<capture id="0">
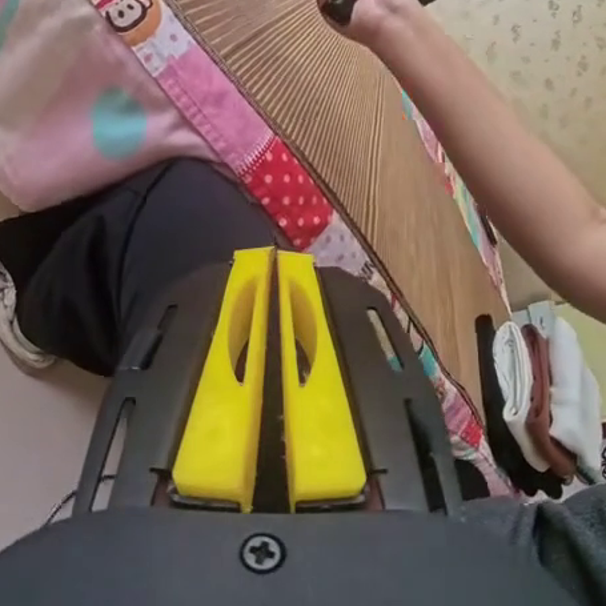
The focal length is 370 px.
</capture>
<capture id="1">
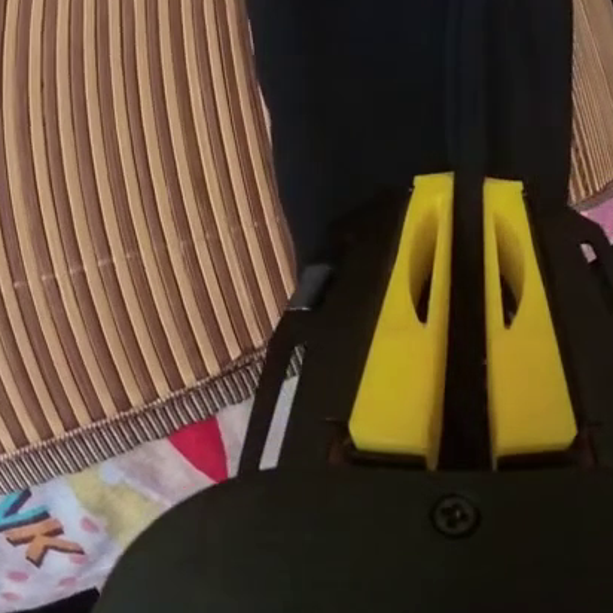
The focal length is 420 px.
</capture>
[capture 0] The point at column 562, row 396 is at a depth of 87.5 cm.
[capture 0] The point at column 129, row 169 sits 34.7 cm from the camera.
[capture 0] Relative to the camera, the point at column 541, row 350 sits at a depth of 96.9 cm.
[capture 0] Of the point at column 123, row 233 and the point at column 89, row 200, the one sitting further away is the point at column 89, row 200.
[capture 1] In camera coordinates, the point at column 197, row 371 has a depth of 15.7 cm.
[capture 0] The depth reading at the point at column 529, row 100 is 157.5 cm.
